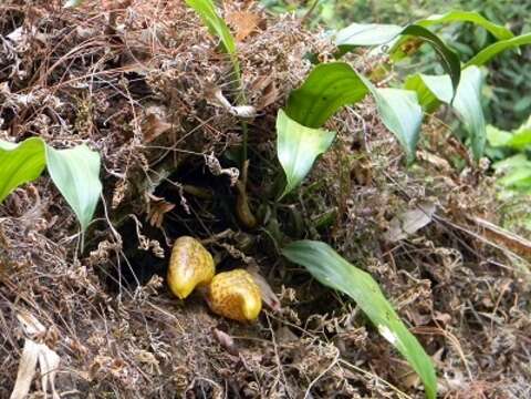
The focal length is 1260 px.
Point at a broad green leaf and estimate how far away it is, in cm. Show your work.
Pixel: (350, 92)
Endpoints: (294, 90), (420, 119)
Size in pixels = sqrt((420 - 294)**2 + (119 - 90)**2) = 129 px
Real size ~ 9.5 cm
Depth = focal length * real size / size in pixels = 1260 * 9.5 / 129 = 92.8 cm
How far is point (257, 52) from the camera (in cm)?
96.9
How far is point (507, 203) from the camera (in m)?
1.174
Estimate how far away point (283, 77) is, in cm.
95.6
